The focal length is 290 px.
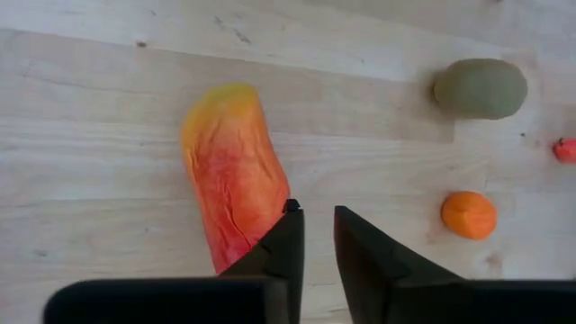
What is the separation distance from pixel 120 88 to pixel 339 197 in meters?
0.17

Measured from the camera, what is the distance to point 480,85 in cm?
22.1

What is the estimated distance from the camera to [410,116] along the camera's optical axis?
0.806 feet

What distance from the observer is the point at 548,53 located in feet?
0.96

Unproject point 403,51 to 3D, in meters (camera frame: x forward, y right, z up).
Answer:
(0.238, 0.093, 0.093)

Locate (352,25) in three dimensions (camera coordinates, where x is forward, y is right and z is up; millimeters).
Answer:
(221, 47, 106)

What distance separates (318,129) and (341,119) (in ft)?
0.07

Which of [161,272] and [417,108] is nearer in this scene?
[161,272]

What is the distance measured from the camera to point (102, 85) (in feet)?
0.56

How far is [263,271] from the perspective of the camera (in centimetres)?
6.1

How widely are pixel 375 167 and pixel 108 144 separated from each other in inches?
7.52

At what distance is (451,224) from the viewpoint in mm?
256

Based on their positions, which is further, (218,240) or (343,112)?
(343,112)

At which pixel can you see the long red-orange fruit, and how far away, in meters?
(234, 175), 0.151 meters

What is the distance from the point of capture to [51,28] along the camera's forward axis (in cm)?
16.1

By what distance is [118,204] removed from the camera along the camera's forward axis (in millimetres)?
179

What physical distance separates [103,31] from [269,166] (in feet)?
0.41

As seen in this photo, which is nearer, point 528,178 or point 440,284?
point 440,284
